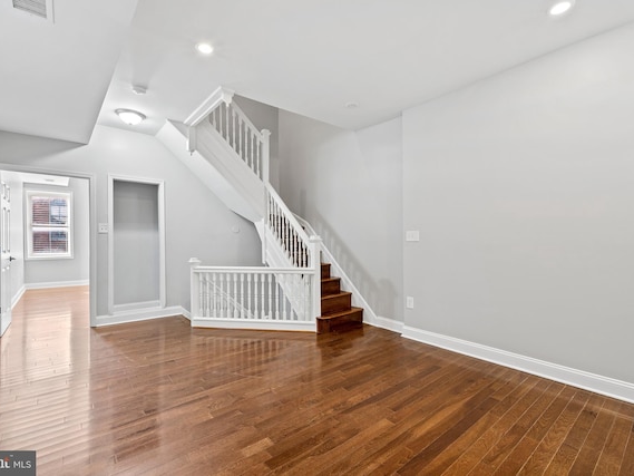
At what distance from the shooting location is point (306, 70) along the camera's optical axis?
279 cm

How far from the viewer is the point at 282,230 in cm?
449

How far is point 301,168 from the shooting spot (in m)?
5.45

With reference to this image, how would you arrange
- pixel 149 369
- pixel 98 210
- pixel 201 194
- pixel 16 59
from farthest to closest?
pixel 201 194, pixel 98 210, pixel 149 369, pixel 16 59

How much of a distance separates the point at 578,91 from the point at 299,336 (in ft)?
11.7

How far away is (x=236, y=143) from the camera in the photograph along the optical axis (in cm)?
523

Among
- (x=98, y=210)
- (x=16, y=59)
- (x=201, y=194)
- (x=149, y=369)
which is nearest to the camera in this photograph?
(x=16, y=59)

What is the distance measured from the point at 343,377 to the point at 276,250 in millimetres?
2345

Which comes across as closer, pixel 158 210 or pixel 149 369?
pixel 149 369

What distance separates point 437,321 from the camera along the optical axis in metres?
3.39

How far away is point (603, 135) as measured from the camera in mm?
2348

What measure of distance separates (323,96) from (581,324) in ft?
10.4

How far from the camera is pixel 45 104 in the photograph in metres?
2.90

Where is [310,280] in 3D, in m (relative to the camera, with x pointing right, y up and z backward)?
(-0.09, -0.55, -3.92)

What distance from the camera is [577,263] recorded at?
8.12 ft

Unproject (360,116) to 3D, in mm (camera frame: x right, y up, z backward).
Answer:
(555, 1559, -3871)

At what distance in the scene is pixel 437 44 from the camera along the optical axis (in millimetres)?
2426

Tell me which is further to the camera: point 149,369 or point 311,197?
point 311,197

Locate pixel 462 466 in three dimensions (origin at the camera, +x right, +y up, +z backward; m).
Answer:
(0.77, -1.21, -1.60)

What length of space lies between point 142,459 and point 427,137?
3713 millimetres

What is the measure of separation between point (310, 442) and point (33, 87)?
11.6ft

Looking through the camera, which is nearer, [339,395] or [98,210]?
[339,395]

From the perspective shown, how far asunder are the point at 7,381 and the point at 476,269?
171 inches
